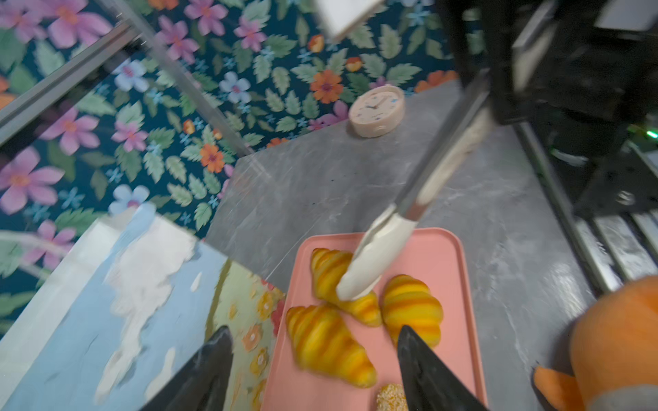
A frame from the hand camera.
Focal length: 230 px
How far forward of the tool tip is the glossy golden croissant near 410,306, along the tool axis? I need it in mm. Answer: 129 mm.
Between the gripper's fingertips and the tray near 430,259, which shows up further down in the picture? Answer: The gripper's fingertips.
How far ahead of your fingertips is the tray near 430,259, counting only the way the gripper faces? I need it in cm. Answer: 20.2 cm.
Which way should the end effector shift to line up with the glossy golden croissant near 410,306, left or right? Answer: Right.
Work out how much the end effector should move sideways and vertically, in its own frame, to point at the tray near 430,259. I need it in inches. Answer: Right: 6.7 in and down: 4.9 in.
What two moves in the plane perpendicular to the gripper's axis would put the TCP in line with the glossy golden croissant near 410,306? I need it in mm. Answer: Right: 113 mm and down: 128 mm.
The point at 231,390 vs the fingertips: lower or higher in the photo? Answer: Lower.
